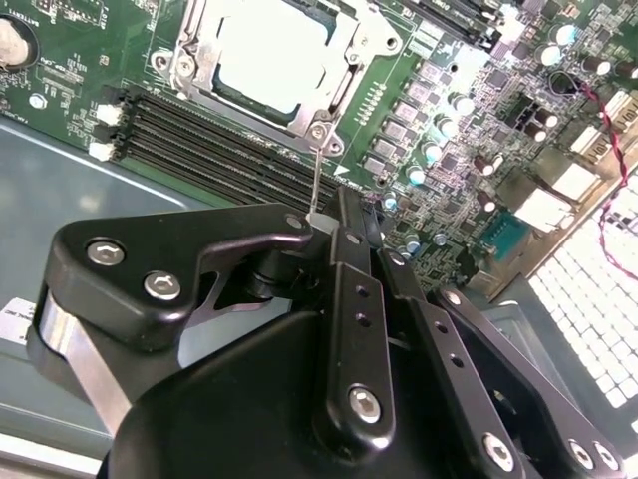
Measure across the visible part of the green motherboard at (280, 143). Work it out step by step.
Real size ≈ 27.3 cm
Opposite edges: (68, 143), (604, 143)
Apparent size = 604 - 68 = 536 px
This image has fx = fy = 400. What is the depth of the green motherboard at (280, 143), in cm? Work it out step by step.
Depth = focal length * real size / apparent size = 400 * 27.3 / 536 = 20.4 cm
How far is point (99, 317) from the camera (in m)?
0.07
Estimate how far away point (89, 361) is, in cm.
6.8
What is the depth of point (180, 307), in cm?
7.0
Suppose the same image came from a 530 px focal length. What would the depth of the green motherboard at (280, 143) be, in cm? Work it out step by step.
Depth = focal length * real size / apparent size = 530 * 27.3 / 536 = 27.0 cm
